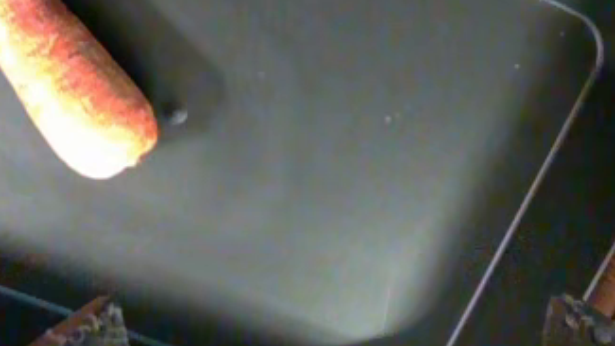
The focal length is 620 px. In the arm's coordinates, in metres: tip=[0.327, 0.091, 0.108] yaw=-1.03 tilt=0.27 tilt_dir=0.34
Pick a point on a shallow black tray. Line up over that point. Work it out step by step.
Shallow black tray: at (299, 148)
Where the gripper would land: (322, 144)
Gap right in the image: about -0.008 m
Gap up in the image: about -0.001 m
Image right, in the arm's axes = (cos(yaw), sin(yaw)) = (cos(-1.03), sin(-1.03)) = (0.515, -0.857)
Image up, in the arm's axes = (-sin(yaw), cos(yaw)) = (0.857, 0.515)
Move = gap right * image right + gap up * image up = -0.008 * (0.515, -0.857) + (-0.001) * (0.857, 0.515) = (-0.005, 0.006) m
New position = tip + move = (0.327, 0.091) + (-0.005, 0.006) = (0.322, 0.097) m
Distance to move = sqrt((-0.005)^2 + 0.006^2) = 0.008 m
Already lined up (within 0.02 m)? 0.008 < 0.02, so yes
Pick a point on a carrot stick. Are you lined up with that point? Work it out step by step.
Carrot stick: at (8, 8)
Where the gripper would land: (322, 144)
Gap right in the image: about -0.093 m
Gap up in the image: about 0.045 m
Image right, in the arm's axes = (cos(yaw), sin(yaw)) = (cos(-1.03), sin(-1.03)) = (0.515, -0.857)
Image up, in the arm's axes = (-sin(yaw), cos(yaw)) = (0.857, 0.515)
Move = gap right * image right + gap up * image up = -0.093 * (0.515, -0.857) + 0.045 * (0.857, 0.515) = (-0.009, 0.103) m
New position = tip + move = (0.327, 0.091) + (-0.009, 0.103) = (0.318, 0.194) m
Distance to move = sqrt((-0.009)^2 + 0.103^2) = 0.103 m
Lined up (within 0.02 m)? 0.103 >= 0.02, so no
